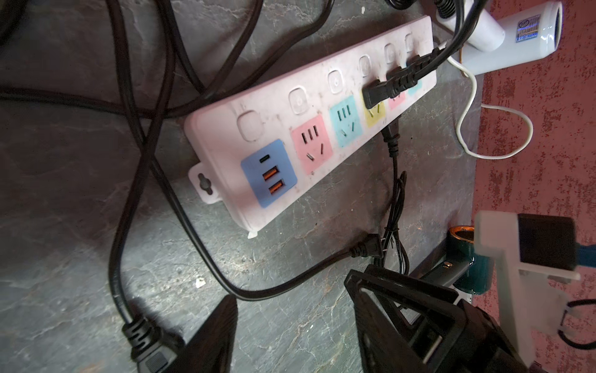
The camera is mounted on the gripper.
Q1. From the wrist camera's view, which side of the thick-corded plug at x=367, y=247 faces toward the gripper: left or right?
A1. left

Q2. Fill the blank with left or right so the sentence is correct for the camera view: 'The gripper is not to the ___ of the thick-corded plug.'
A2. right

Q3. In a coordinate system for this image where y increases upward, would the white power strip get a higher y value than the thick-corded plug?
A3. yes

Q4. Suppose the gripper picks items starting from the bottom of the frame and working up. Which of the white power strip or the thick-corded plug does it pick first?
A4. the thick-corded plug

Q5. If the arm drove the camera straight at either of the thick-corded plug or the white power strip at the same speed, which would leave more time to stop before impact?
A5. the thick-corded plug

